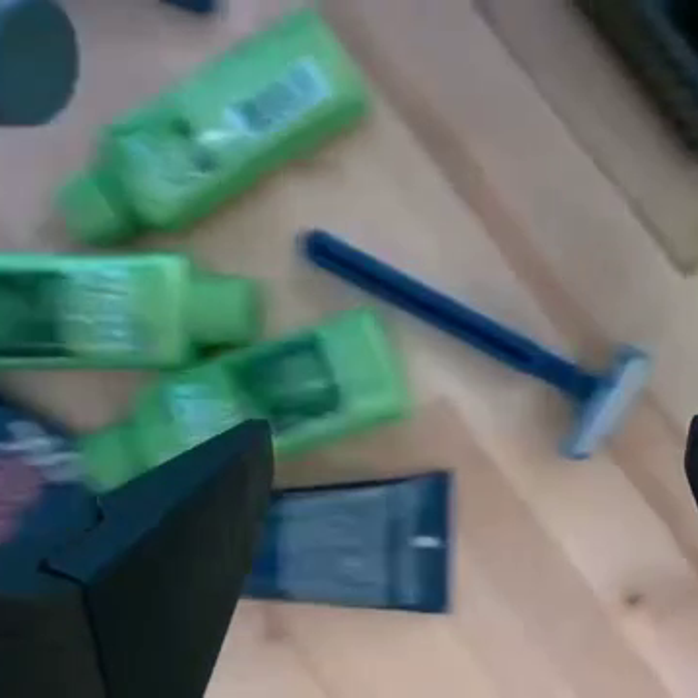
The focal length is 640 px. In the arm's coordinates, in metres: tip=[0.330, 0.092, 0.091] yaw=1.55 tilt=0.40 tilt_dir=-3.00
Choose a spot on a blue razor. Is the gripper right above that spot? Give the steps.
Blue razor: pixel (468, 332)
Where the gripper would land: (488, 415)
Gap right in the image ≈ -0.007 m
Gap up in the image ≈ 0.028 m
Image right, in the arm's axes = (cos(yaw), sin(yaw)) = (cos(1.55), sin(1.55)) = (0.021, 1.000)
Image up, in the arm's axes = (-sin(yaw), cos(yaw)) = (-1.000, 0.021)
Move = gap right × image right + gap up × image up = -0.007 × (0.021, 1.000) + 0.028 × (-1.000, 0.021) = (-0.028, -0.006) m
Goal = tip + move = (0.330, 0.092) + (-0.028, -0.006) = (0.302, 0.086) m
Distance to move = √((-0.028)² + (-0.006)²) = 0.029 m
Lined up (within 0.02 m)? 0.029 ≥ 0.02, so no
